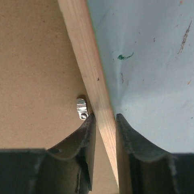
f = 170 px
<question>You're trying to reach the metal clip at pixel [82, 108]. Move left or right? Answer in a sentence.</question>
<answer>The side of the gripper that the metal clip at pixel [82, 108] is on is the left.</answer>
